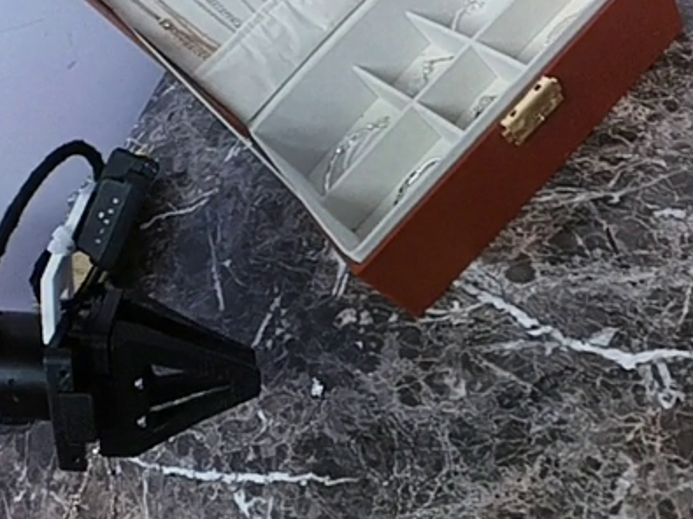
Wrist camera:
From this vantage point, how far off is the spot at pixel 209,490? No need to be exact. The camera is 36 centimeters from the spot at pixel 209,490.
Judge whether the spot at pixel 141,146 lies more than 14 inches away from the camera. yes
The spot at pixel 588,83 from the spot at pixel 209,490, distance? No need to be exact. About 33 centimeters apart.
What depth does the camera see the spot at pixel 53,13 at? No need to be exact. It's roughly 71 centimeters from the lens.
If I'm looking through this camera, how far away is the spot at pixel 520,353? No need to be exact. Close to 28 centimeters.
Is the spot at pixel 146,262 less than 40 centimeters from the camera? no
